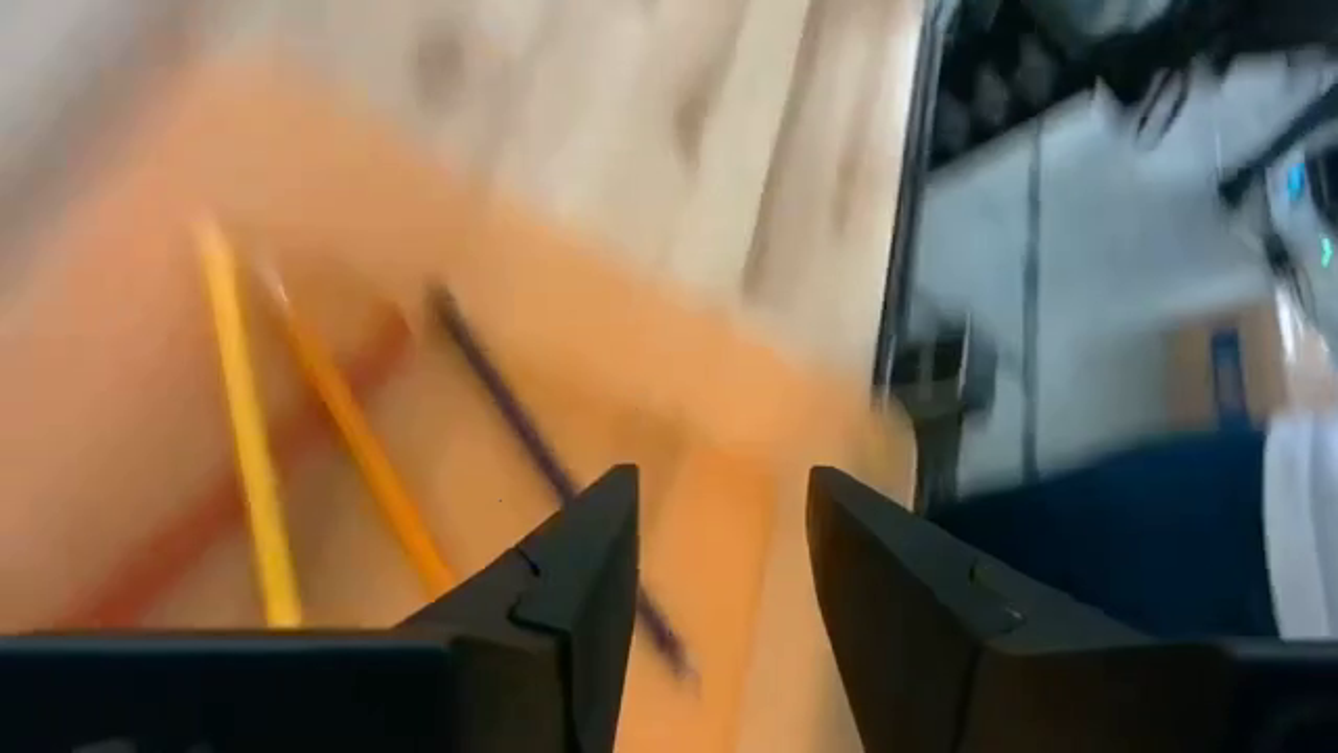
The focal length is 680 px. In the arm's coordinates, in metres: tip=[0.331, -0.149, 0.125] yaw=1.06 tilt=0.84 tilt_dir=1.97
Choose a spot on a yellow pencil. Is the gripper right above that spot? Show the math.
Yellow pencil: at (249, 450)
Going straight down, the gripper lands at: (468, 538)
Gap right in the image: about -0.065 m
Gap up in the image: about 0.022 m
Image right, in the arm's axes = (cos(yaw), sin(yaw)) = (cos(1.06), sin(1.06)) = (0.489, 0.872)
Image up, in the arm's axes = (-sin(yaw), cos(yaw)) = (-0.872, 0.489)
Move = gap right * image right + gap up * image up = -0.065 * (0.489, 0.872) + 0.022 * (-0.872, 0.489) = (-0.051, -0.046) m
Target = tip + move = (0.331, -0.149) + (-0.051, -0.046) = (0.280, -0.195) m
Length of the move = sqrt((-0.051)^2 + (-0.046)^2) = 0.069 m
Lined up (within 0.02 m)? 0.069 >= 0.02, so no
